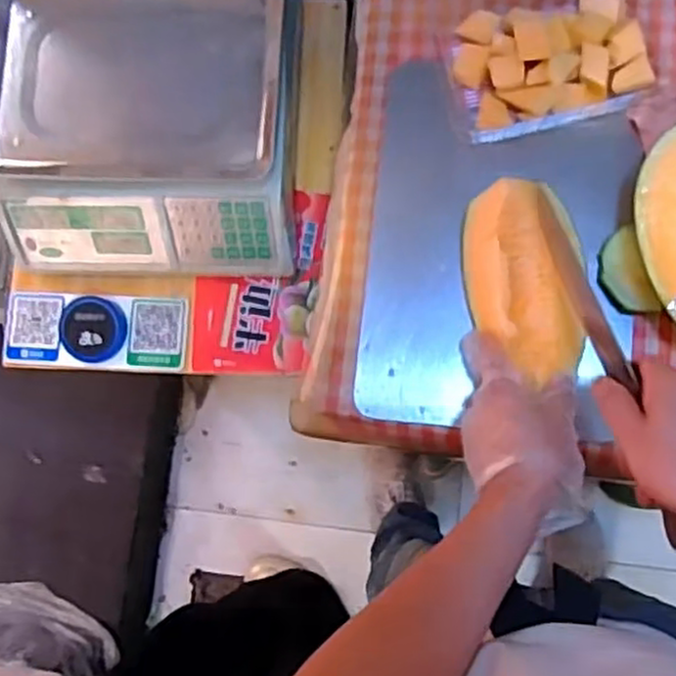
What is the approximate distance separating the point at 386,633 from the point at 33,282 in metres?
0.685

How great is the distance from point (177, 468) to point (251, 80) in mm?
998

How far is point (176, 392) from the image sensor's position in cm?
157.9

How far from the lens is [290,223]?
0.818m

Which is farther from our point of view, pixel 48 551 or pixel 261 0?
pixel 48 551

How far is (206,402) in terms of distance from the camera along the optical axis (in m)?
1.584

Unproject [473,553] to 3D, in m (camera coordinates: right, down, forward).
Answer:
(0.084, 0.132, 0.442)

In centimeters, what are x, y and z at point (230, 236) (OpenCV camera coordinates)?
(-11.6, -11.3, 81.8)

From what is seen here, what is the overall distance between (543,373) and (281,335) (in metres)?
0.361

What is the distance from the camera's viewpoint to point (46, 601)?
1526 millimetres

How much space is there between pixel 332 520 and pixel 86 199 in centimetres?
90.8

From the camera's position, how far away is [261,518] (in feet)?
5.080

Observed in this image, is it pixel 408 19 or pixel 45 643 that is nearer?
pixel 408 19

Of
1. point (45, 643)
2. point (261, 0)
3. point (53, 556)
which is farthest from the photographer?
point (53, 556)

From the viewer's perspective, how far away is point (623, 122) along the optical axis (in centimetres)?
65.2

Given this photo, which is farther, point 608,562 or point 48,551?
point 48,551

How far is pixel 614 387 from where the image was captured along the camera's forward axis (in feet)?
1.556

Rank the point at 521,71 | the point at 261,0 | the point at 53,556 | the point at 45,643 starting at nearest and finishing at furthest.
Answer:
the point at 521,71 < the point at 261,0 < the point at 45,643 < the point at 53,556

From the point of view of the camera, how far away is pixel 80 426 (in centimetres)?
152.5

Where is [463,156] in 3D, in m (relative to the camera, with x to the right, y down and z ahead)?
(0.116, -0.166, 0.660)

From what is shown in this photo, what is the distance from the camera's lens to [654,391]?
44.6 centimetres

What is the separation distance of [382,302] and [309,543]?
1.012 meters

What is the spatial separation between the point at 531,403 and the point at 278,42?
464 mm
